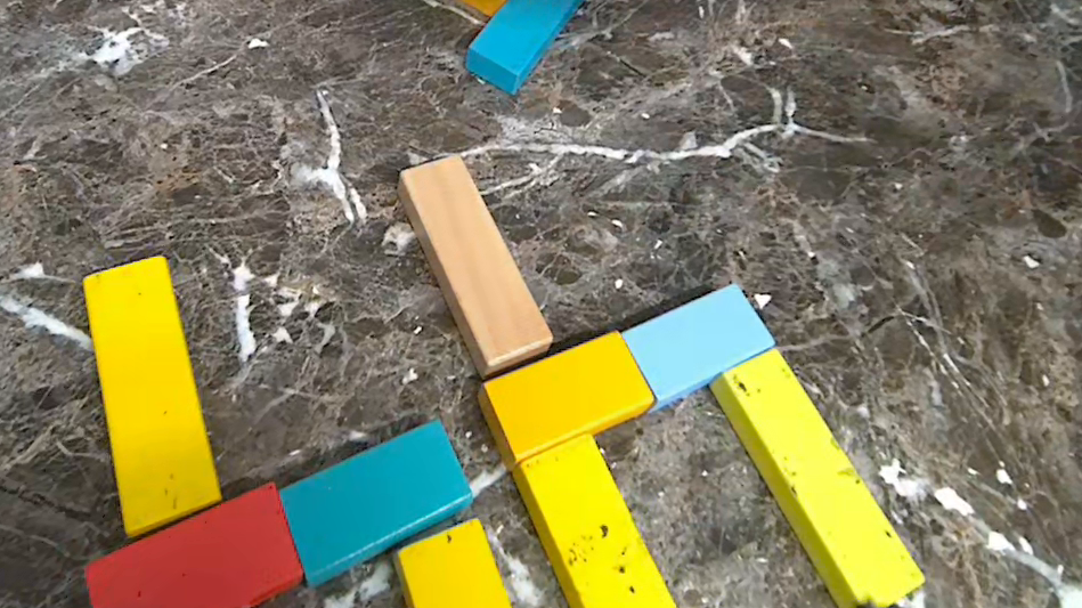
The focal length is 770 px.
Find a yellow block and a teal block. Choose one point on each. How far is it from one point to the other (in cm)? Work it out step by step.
Yellow block: pixel (147, 395), depth ~ 26.4 cm
Teal block: pixel (372, 499), depth ~ 25.5 cm
Gap across the image ~ 8.4 cm
Depth gap = 26.4 - 25.5 = 0.9 cm
Total distance = sqrt(gap across the image**2 + depth gap**2) = sqrt(8.4**2 + 0.9**2) = 8.4 cm
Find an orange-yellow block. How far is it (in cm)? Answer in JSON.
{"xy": [564, 395], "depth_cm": 28.6}
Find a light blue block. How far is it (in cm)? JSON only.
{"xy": [697, 339], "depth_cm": 30.8}
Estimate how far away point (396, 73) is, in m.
0.38
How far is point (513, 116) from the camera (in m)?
0.37
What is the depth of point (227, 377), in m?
0.28
